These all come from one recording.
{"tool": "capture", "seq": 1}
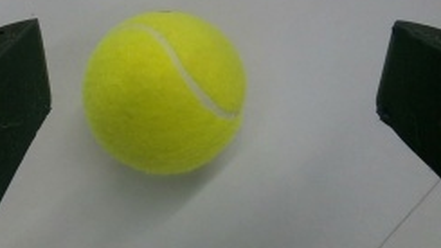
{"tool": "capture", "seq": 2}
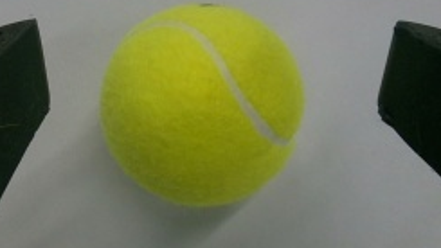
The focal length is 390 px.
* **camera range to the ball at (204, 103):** 100 millimetres
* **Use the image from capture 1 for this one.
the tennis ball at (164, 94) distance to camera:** 131 millimetres
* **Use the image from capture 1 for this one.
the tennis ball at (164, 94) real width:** 61 millimetres
